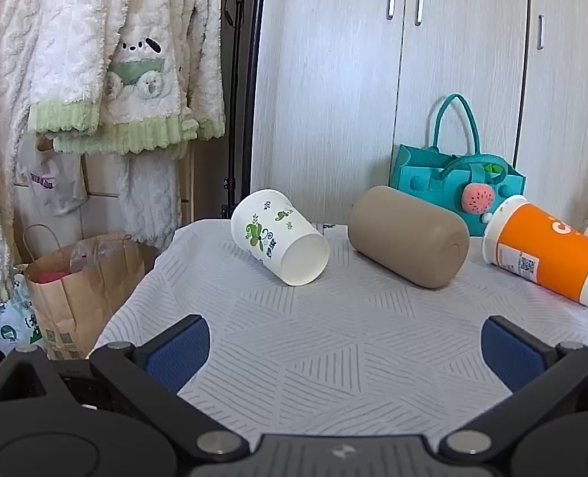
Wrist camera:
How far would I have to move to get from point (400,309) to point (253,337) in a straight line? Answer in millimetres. Around 127 millimetres, point to point.
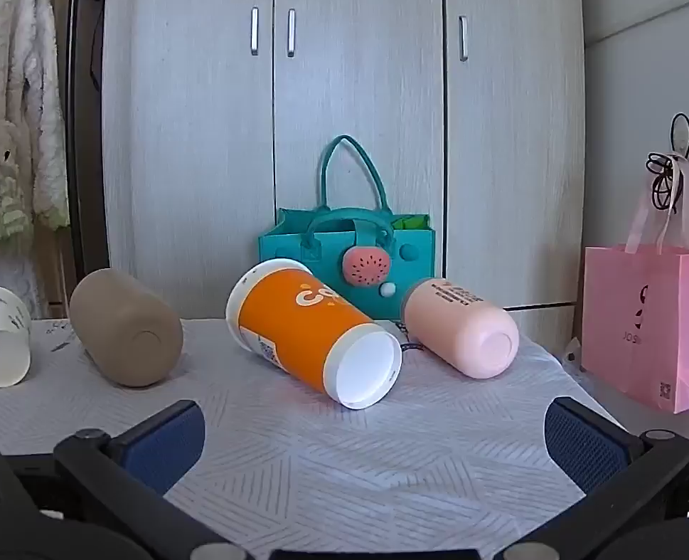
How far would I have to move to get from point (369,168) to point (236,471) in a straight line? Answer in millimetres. Around 802 millimetres, point to point.
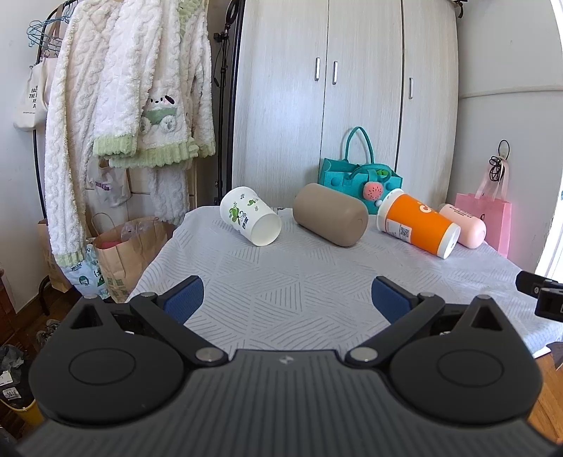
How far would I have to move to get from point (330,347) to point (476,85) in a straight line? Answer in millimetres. Around 1333 millimetres, point to point.
